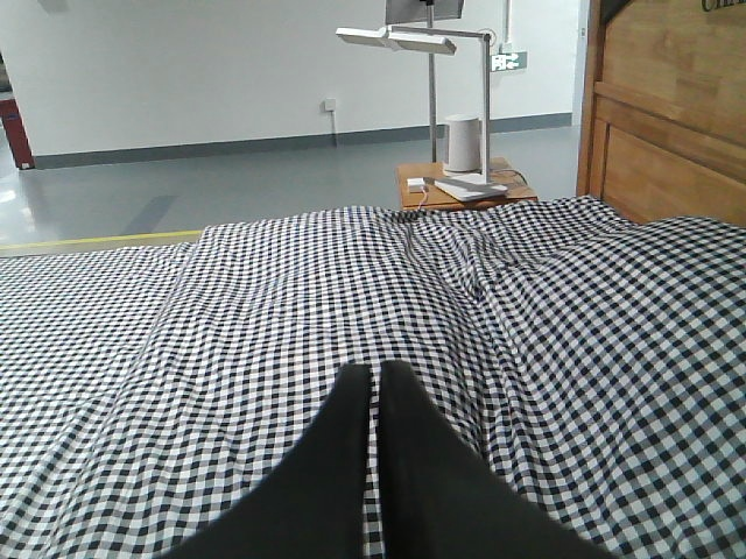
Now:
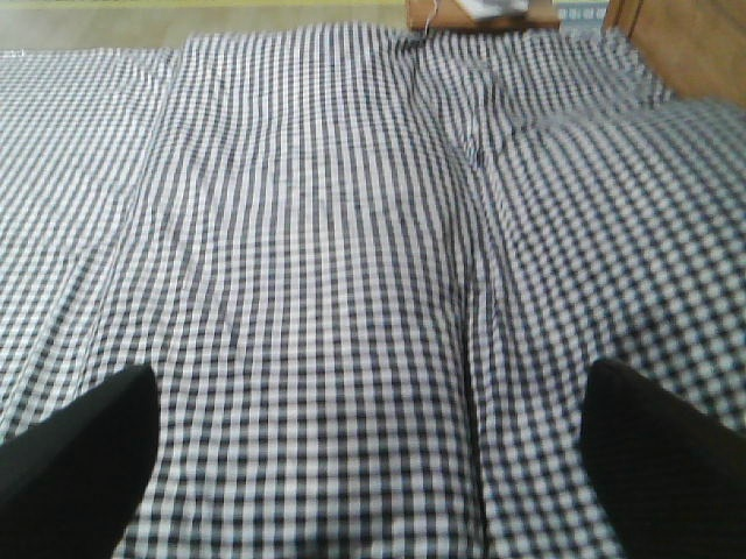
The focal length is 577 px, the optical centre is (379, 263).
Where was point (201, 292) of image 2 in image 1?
[201, 417]
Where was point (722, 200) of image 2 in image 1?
[714, 278]
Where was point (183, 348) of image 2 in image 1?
[179, 464]
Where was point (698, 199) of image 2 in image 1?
[691, 281]
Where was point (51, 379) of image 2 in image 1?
[34, 525]
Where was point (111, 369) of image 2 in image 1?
[99, 493]
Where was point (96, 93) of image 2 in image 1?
[116, 279]
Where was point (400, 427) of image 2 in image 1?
hidden
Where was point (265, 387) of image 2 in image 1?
hidden
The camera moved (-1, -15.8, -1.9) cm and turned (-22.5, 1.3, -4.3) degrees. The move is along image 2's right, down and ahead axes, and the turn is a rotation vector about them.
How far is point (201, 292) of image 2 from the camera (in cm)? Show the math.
In image 1: (201, 417)
Lens distortion: small
With the camera's turn undone = (201, 417) rotated by (22.5, -1.3, 4.3) degrees = (188, 173)
Parallax in y = 173 - 292 = -119 px
Pixels from centre = 173 - 263 = -90 px
Depth = (focal length × move down - pixels from centre × move ahead) / parallax = (577 × (-15.8) - (-90) × (-1.9)) / (-119) = (-9116.6 - 171) / (-119) = -9287.6 / (-119) = 78.0 cm
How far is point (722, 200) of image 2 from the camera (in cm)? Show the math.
In image 1: (714, 278)
Lens distortion: small
With the camera's turn undone = (714, 278) rotated by (22.5, -1.3, 4.3) degrees = (723, 70)
Parallax in y = 70 - 200 = -130 px
Pixels from centre = 70 - 263 = -193 px
Depth = (focal length × move down - pixels from centre × move ahead) / parallax = (577 × (-15.8) - (-193) × (-1.9)) / (-130) = (-9116.6 - 366.7) / (-130) = -9483.3 / (-130) = 72.9 cm
